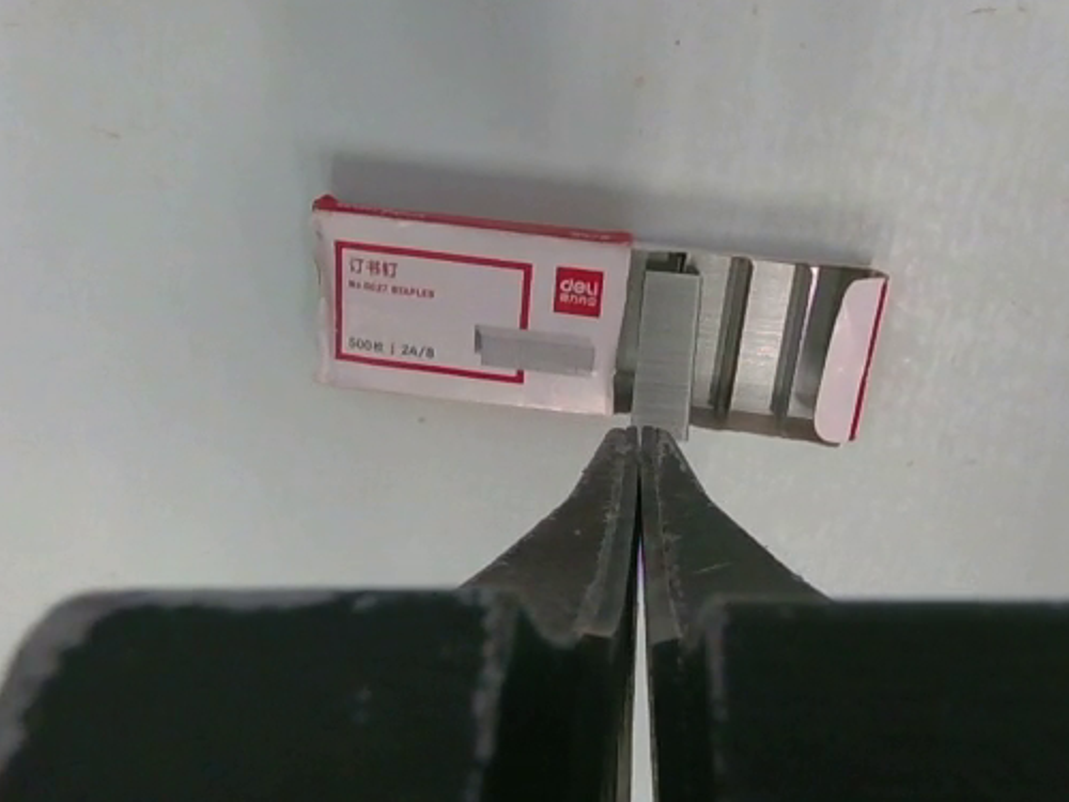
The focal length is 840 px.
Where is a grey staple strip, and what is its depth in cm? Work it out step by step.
Location: (663, 390)
Endpoints: (637, 352), (694, 357)
Size in pixels = sqrt((694 - 637)^2 + (357 - 352)^2) = 57 px
Actual size ≈ 1.2 cm
Distance = focal length * actual size / size in pixels = 840 * 1.2 / 57 = 17.7 cm
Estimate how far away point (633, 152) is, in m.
0.173
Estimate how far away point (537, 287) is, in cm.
16.8
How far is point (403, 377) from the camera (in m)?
0.176
